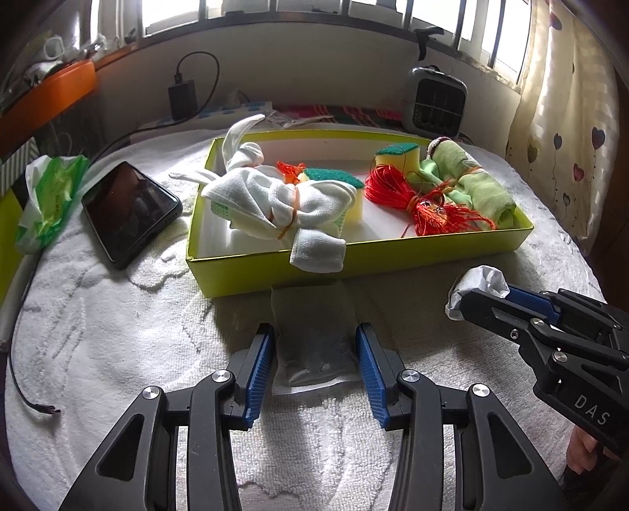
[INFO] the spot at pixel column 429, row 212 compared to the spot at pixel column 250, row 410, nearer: The spot at pixel column 250, row 410.
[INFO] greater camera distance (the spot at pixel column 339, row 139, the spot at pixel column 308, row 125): The spot at pixel column 308, row 125.
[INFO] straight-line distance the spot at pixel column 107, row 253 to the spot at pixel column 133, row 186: 7.9 centimeters.
